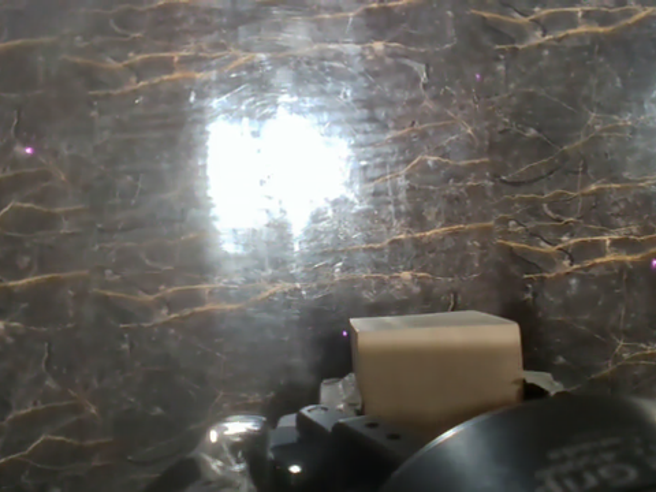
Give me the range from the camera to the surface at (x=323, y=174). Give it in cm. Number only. 39.4
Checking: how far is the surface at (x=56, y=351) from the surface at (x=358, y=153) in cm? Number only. 22.8
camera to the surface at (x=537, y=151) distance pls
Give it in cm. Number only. 39.9
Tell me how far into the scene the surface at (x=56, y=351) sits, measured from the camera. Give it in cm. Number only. 38.9
